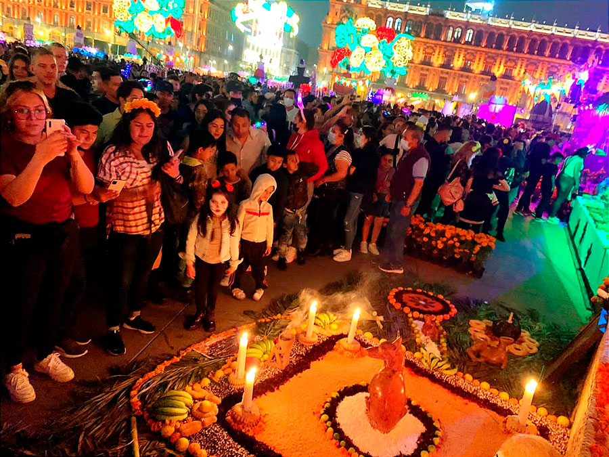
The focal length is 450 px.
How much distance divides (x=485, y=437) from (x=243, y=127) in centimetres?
373

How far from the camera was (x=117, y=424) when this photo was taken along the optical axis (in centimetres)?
292

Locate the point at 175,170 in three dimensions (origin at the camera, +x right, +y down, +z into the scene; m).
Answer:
(-1.04, -0.46, 3.59)

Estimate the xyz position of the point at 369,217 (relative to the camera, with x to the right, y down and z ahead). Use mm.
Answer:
(979, -162, 6695)

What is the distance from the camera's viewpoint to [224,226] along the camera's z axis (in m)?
3.91

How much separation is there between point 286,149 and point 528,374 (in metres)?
3.31

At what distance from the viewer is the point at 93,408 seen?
2984 millimetres

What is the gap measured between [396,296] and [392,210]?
4.22 ft

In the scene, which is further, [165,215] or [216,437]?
[165,215]

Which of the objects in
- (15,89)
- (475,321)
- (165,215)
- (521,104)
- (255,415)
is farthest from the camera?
(521,104)

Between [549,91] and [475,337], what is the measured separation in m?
36.7

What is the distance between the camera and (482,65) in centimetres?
7344

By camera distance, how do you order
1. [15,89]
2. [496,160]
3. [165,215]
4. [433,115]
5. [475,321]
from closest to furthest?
[15,89]
[165,215]
[475,321]
[496,160]
[433,115]

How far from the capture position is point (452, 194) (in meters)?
6.23

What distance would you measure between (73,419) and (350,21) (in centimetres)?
2162

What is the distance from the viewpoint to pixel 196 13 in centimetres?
7462

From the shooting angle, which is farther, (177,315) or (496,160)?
(496,160)

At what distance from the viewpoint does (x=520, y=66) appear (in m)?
72.6

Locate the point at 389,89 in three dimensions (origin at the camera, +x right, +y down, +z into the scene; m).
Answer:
(4.67, -7.67, 24.56)

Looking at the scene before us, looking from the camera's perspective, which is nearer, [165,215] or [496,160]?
[165,215]

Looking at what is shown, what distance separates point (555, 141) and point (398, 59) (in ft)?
43.6

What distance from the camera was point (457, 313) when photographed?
5.17 m

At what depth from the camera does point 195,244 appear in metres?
3.94
